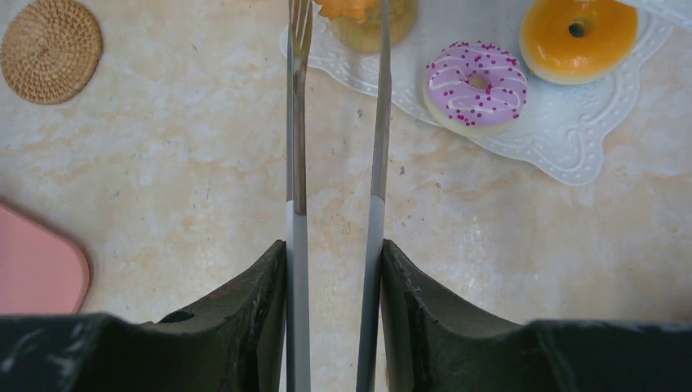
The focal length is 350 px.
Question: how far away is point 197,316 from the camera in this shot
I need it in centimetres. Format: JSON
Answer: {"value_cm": 7.2}

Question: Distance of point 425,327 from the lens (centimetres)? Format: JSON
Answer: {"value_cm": 6.7}

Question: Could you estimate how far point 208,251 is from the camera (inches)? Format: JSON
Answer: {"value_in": 11.4}

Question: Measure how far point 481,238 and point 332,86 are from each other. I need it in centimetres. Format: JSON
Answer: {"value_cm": 16.5}

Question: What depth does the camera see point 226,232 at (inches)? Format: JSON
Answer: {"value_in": 11.4}

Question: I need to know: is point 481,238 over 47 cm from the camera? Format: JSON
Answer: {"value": false}

